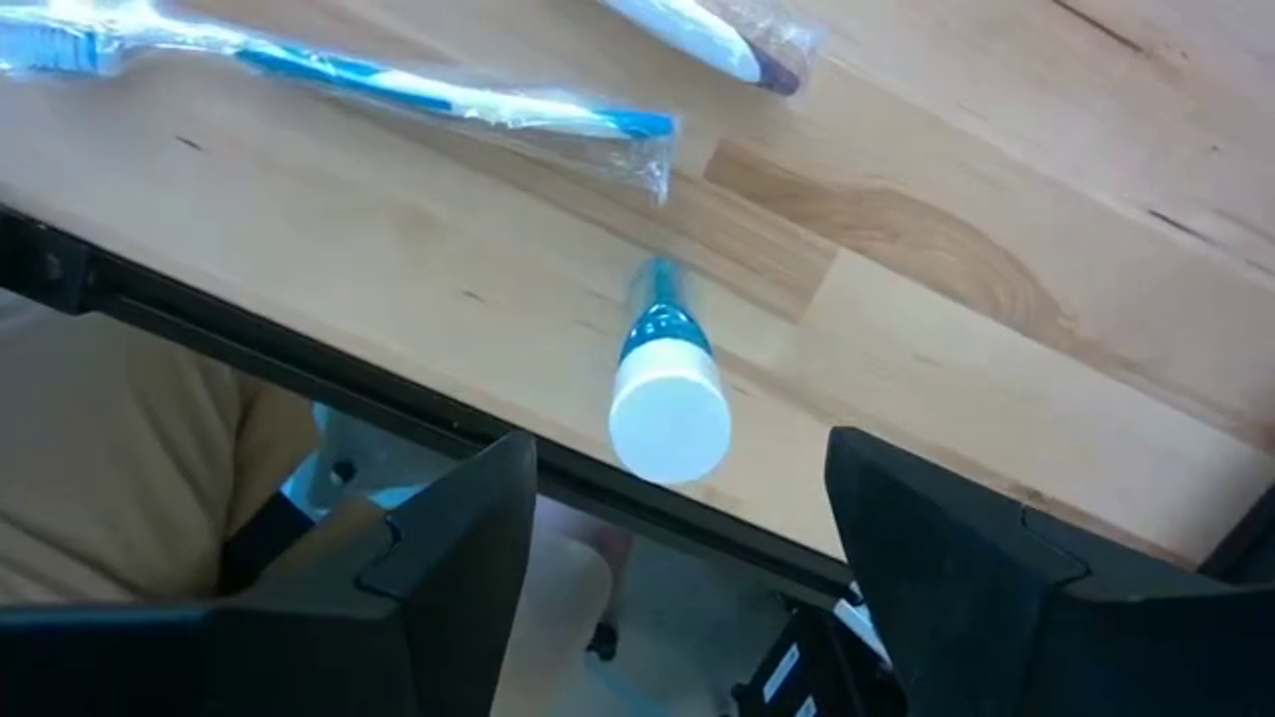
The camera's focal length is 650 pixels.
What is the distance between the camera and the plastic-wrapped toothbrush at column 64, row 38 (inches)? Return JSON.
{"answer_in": 7.1}

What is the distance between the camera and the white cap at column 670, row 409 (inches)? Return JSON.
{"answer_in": 5.0}

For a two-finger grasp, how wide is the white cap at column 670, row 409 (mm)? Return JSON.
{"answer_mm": 23}

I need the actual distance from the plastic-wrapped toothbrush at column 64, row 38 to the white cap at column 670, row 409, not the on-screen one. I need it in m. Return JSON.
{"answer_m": 0.199}

